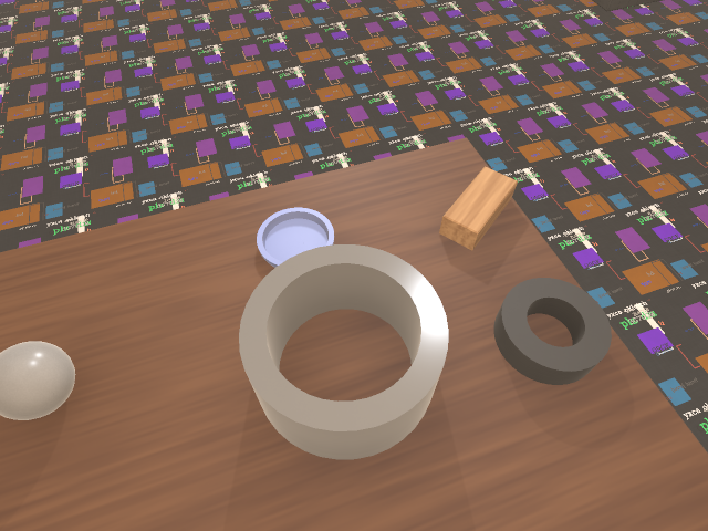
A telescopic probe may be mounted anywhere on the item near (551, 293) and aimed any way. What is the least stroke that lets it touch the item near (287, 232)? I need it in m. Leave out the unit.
0.113
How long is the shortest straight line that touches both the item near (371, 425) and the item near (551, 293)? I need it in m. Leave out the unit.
0.039
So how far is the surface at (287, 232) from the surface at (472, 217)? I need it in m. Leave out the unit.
0.126
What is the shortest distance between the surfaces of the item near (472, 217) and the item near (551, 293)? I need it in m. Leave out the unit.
0.043
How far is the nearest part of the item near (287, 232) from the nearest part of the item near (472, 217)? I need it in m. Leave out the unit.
0.073
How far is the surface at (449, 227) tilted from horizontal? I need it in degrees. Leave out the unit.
89
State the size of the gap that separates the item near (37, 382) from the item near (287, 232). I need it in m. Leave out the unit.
0.121
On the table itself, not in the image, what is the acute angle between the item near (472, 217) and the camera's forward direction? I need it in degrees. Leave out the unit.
37
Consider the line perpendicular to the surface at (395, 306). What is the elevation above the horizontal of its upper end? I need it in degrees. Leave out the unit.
0
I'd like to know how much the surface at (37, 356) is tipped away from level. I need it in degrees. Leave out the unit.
35
